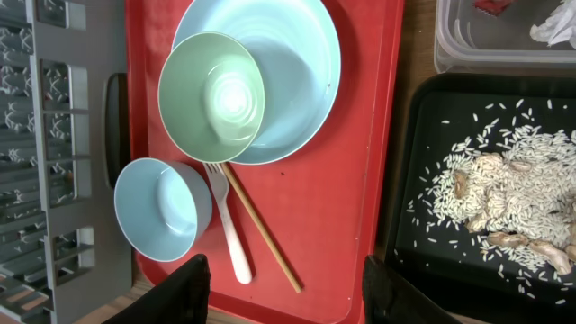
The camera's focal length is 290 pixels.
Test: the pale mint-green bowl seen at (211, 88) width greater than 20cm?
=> no
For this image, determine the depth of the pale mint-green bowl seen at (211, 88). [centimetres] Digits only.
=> 31.7
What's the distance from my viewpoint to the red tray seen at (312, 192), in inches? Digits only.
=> 11.7
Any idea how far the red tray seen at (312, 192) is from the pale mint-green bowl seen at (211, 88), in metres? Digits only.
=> 0.156
